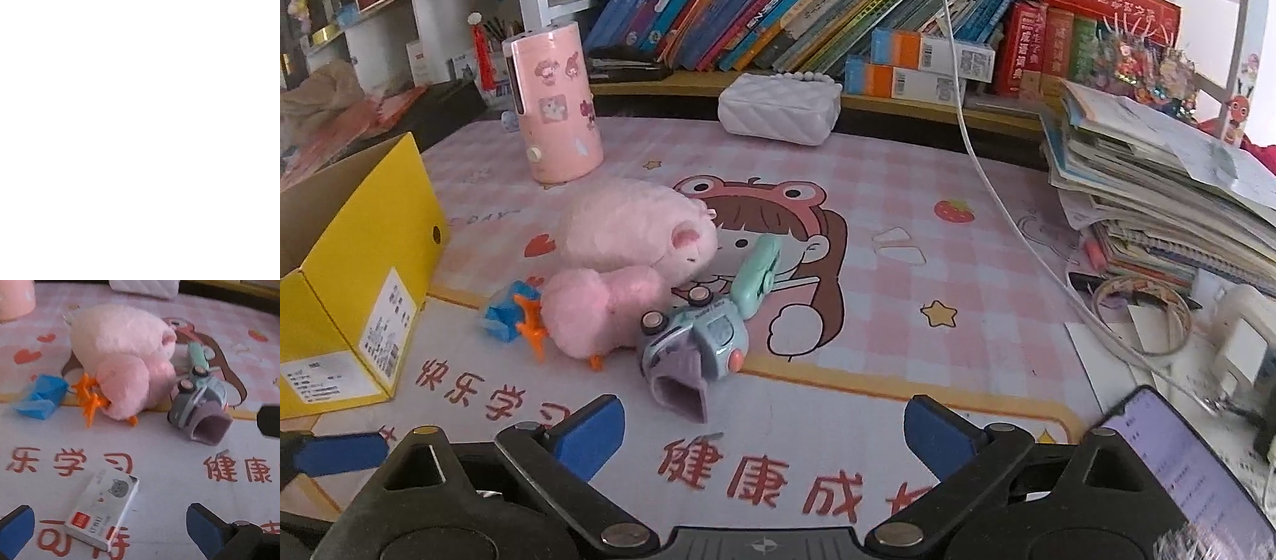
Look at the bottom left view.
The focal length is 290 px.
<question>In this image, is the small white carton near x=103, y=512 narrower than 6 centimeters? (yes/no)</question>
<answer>Yes</answer>
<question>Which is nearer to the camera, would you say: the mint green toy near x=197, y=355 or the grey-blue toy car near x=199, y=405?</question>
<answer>The grey-blue toy car</answer>
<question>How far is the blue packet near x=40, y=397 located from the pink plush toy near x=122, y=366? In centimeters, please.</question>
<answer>7.6 centimeters</answer>
